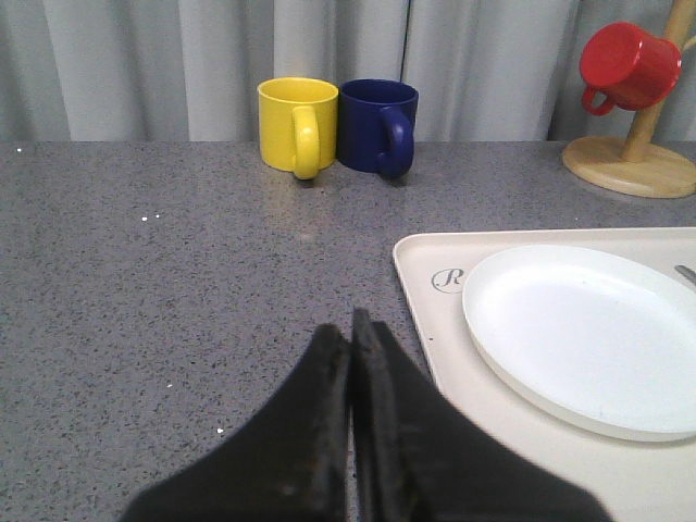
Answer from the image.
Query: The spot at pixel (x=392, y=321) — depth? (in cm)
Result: 38.8 cm or so.
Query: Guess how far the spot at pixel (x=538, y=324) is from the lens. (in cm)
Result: Estimated at 38.9 cm.
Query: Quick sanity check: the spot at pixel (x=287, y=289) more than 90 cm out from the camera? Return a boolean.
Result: false
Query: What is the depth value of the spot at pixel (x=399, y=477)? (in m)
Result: Its depth is about 0.068 m.
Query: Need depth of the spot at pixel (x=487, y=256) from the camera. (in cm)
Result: Estimated at 46.4 cm.
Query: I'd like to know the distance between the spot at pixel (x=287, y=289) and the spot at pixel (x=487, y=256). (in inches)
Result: It comes to 7.0 in.
